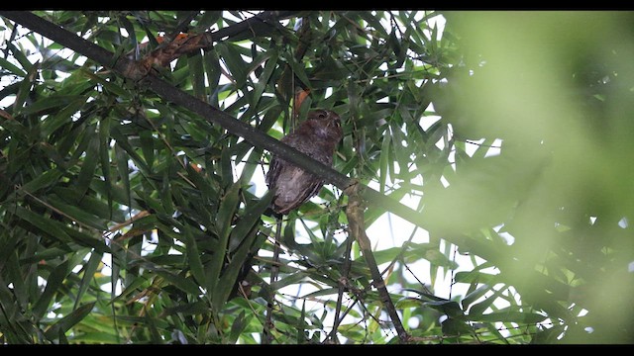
Prompt: Find the distance between the bamboo-like leaf at (x=241, y=251) and the camera. I need it in feet. Reply in plain English.
Response: I'd estimate 6.0 feet.

Prompt: Find the distance between the spot at pixel (x=277, y=49) and the camera. I need it in feet. Reply in plain English.
Response: I'd estimate 6.6 feet.

Prompt: Find the distance between the spot at pixel (x=475, y=211) and the camera. I need it in feet. Reply in plain English.
Response: I'd estimate 3.6 feet.

Prompt: Find the distance between the spot at pixel (x=78, y=129) and the camera. I need it in feet. Reply in plain English.
Response: I'd estimate 6.6 feet.

Prompt: Find the distance between the spot at pixel (x=503, y=68) and the camera. I need it in feet. Reply in plain English.
Response: I'd estimate 3.2 feet.

